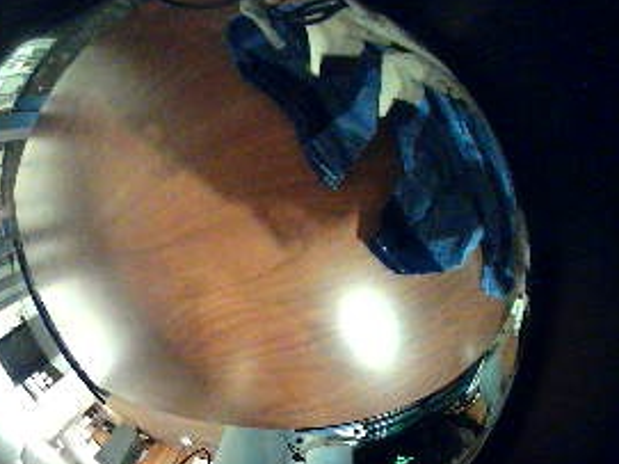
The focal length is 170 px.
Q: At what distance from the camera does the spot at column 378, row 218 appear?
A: 9.3 centimetres
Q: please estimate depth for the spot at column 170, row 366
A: 8.5 centimetres
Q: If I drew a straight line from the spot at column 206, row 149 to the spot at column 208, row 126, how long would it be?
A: 1.3 centimetres
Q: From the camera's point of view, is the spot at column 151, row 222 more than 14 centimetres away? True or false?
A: False
